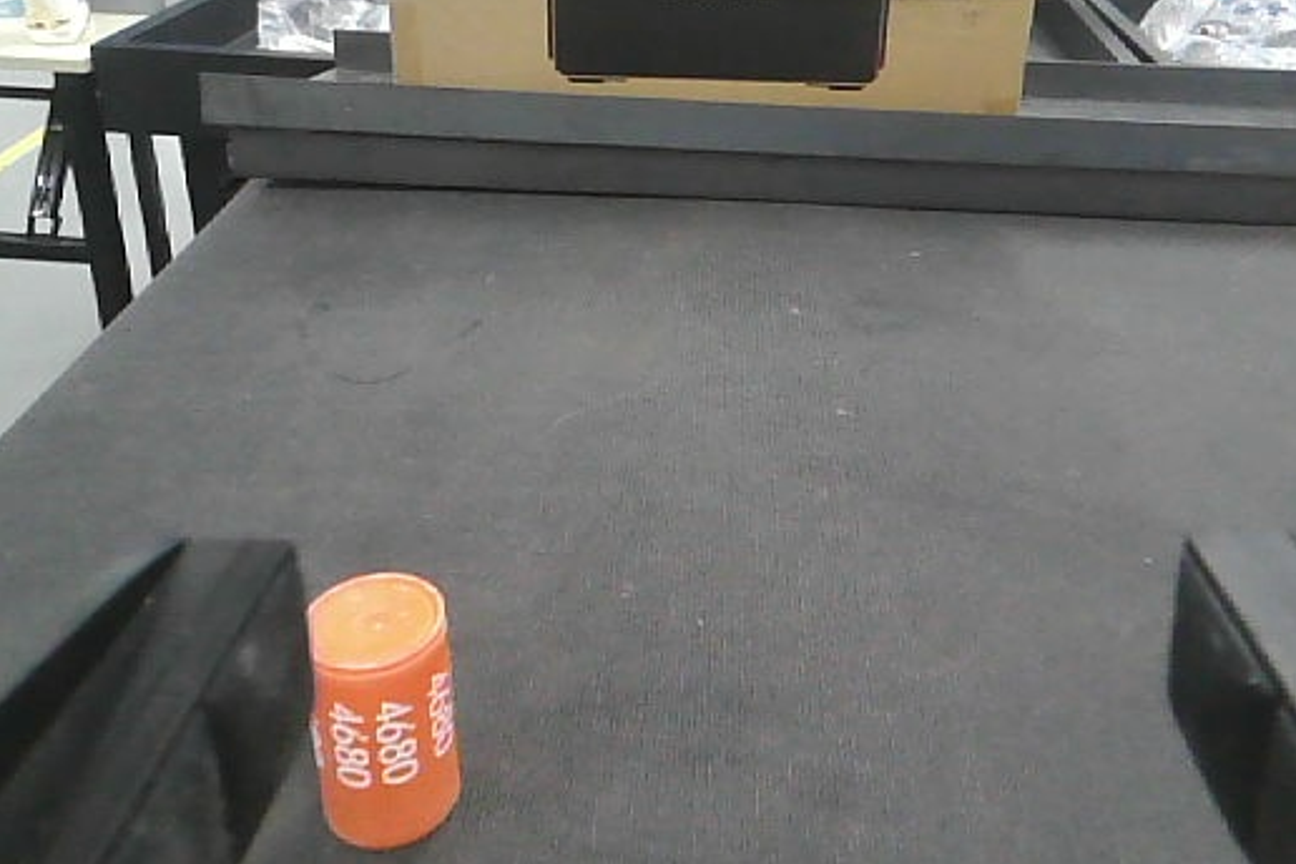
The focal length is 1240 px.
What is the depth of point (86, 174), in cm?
136.4
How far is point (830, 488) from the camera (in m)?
0.601
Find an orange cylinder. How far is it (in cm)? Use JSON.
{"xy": [383, 656], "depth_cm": 38.3}
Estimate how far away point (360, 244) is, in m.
0.829
